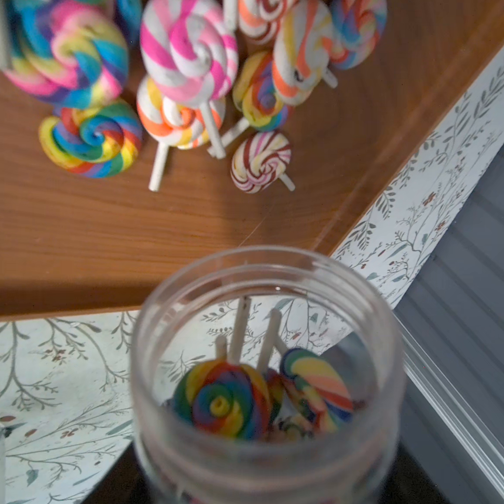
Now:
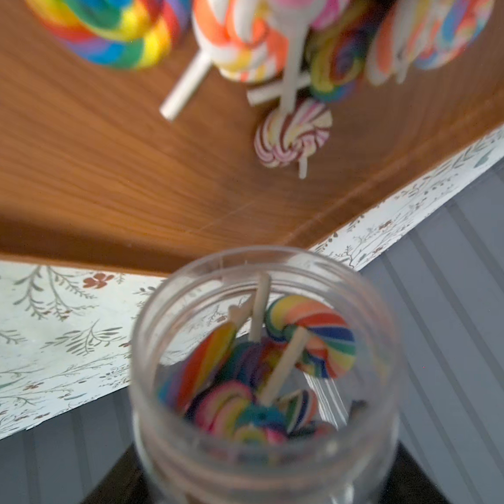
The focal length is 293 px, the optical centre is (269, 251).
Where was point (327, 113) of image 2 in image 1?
[278, 137]
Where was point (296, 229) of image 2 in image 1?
[320, 233]
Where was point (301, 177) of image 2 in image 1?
[292, 190]
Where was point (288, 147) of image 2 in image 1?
[259, 173]
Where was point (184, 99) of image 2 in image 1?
[161, 174]
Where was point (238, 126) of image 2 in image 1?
[215, 173]
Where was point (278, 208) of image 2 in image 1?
[289, 220]
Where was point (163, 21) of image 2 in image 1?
[126, 139]
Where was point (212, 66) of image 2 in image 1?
[170, 147]
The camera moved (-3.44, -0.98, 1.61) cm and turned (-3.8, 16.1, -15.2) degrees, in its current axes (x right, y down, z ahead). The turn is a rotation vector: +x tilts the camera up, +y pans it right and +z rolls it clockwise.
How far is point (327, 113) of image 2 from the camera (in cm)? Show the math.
Same point in image 1: (278, 137)
Lens distortion: small, but non-square pixels can throw off triangulation
Depth by eye ~ 9.6 cm
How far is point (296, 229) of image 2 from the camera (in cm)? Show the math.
Same point in image 1: (320, 233)
Lens distortion: small
Corrected for the turn = (320, 233) rotated by (3.8, -16.1, 15.2) degrees = (244, 217)
Shift in x = 244 - 296 = -52 px
Pixels from centre = 244 - 269 = -25 px
Depth = (focal length * move right - pixels from centre * move ahead) / shift = (293 * (-3.44) - (-25) * 1.61) / (-52) = (-1007.92 - (-40.25)) / (-52) = -967.67 / (-52) = 18.6 cm
